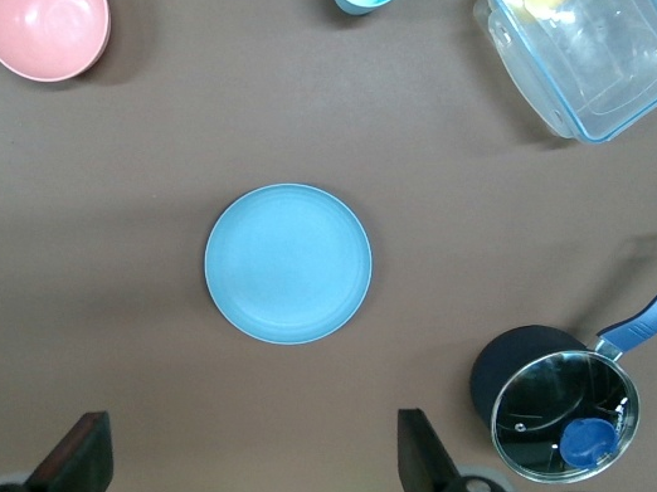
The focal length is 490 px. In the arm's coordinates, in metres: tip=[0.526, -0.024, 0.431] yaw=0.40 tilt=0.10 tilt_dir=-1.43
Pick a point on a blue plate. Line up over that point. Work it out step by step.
Blue plate: pixel (286, 263)
Spot straight below the gripper: (285, 213)
Error right in the picture ≈ 0.000 m
Error up in the picture ≈ -0.062 m
Picture right, in the arm's axes = (cos(yaw), sin(yaw)) = (cos(0.40), sin(0.40)) = (0.921, 0.389)
Picture up, in the arm's axes = (-sin(yaw), cos(yaw)) = (-0.389, 0.921)
Move = error right × picture right + error up × picture up = 0.000 × (0.921, 0.389) + (-0.062) × (-0.389, 0.921) = (0.024, -0.057) m
New position = tip + move = (0.526, -0.024) + (0.024, -0.057) = (0.550, -0.081) m
Length of the move = √(0.024² + (-0.057)²) = 0.062 m
Already lined up (within 0.02 m)? 0.062 ≥ 0.02, so no
